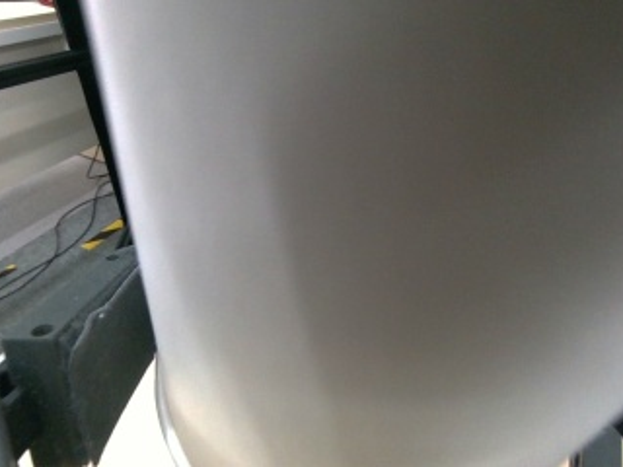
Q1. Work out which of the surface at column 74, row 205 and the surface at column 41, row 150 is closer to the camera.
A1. The surface at column 41, row 150 is in front.

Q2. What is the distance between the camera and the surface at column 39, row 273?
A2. Depth: 1.40 meters.

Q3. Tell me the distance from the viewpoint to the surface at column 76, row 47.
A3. The camera is 1.04 meters from the surface at column 76, row 47.

